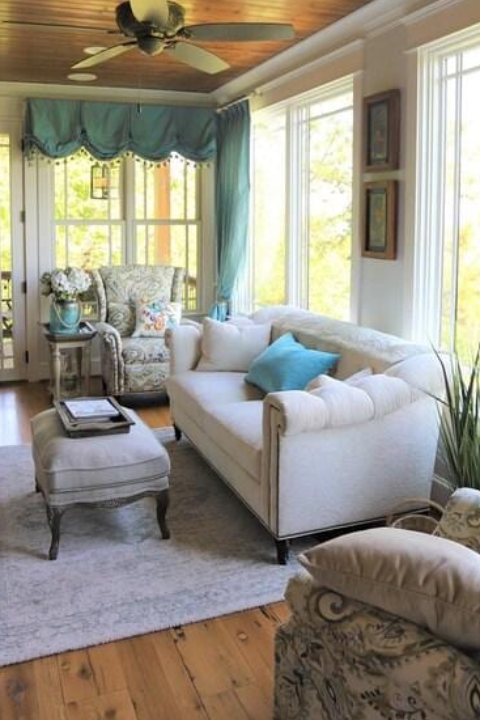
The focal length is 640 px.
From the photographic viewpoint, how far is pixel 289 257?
495 centimetres

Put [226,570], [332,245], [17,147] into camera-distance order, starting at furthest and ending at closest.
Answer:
[17,147] → [332,245] → [226,570]

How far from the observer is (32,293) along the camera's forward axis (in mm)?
5805

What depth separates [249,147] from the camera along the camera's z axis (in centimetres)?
522

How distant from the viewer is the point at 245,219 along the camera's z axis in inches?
215

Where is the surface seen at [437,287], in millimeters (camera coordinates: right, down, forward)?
(1055, -401, 3462)

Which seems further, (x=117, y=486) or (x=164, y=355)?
(x=164, y=355)

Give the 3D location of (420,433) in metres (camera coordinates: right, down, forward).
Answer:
(0.82, 0.32, 3.06)

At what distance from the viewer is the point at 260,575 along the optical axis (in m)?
2.82

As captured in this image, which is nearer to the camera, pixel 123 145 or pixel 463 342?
pixel 463 342

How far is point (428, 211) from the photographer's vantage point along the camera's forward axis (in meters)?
3.41

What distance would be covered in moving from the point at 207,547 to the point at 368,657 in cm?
161

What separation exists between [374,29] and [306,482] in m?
2.60

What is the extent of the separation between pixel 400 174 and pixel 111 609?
2.59 m

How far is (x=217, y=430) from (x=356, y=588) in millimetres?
1892

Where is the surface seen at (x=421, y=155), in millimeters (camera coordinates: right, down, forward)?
(975, -1103, 3363)

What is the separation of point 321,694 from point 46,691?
98cm

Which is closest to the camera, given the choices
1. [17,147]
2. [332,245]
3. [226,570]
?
[226,570]

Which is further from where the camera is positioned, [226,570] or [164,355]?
[164,355]

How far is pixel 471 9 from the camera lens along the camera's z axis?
288 cm

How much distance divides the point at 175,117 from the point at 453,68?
3163 mm

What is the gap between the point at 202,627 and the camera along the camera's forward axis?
2.49m

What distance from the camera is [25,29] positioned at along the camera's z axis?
386 centimetres
